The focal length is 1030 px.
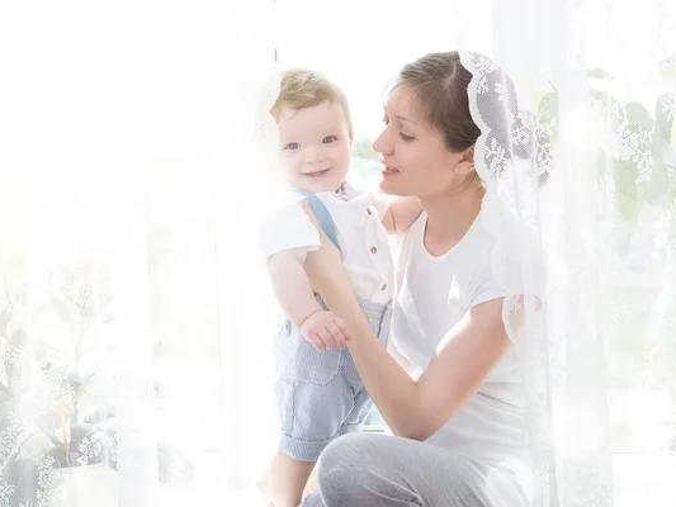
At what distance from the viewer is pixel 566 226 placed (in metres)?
1.52

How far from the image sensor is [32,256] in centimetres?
189

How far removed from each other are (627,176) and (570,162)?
0.09 meters

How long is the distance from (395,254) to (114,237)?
0.52 meters

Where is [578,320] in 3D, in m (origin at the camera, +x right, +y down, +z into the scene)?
(0.36, 0.10, 1.53)

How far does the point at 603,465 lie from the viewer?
153 centimetres

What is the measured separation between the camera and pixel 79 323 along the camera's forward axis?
1.90 meters

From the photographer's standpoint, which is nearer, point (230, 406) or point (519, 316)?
point (519, 316)

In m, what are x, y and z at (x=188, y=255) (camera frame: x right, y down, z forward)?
(-0.28, 0.00, 1.93)

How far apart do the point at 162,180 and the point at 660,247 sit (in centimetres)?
89

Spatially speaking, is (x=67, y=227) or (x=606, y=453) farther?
(x=67, y=227)

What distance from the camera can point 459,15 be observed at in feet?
5.01

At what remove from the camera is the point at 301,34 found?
6.98 feet

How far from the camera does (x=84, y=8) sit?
6.05 ft

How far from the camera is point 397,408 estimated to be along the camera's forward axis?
5.43 ft

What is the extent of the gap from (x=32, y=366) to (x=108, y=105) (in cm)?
51

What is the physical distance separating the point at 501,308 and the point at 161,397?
2.25 feet

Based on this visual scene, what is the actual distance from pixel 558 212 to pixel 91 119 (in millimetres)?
862

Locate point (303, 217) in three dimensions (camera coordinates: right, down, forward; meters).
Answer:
(-0.06, -0.06, 1.76)

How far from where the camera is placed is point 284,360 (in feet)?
6.02

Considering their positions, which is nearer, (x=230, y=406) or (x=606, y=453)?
(x=606, y=453)
